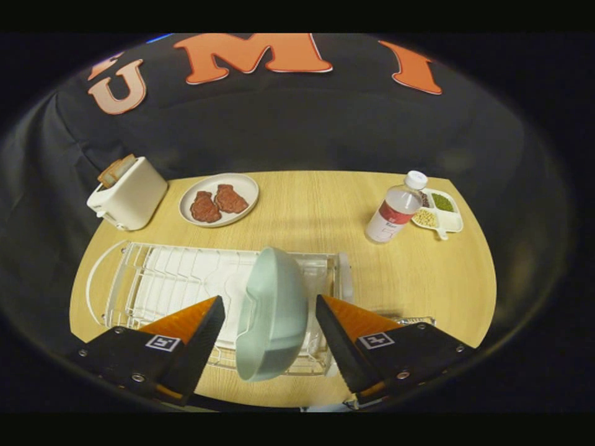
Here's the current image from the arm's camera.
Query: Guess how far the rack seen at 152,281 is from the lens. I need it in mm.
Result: 304 mm
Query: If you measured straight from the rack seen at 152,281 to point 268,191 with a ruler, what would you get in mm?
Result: 336 mm
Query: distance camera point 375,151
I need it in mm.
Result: 471 mm
